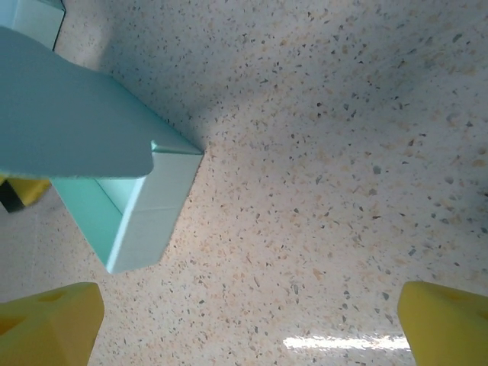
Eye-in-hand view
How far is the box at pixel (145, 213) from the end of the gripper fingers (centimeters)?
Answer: 12.4
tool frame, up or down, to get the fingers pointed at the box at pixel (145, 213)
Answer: down
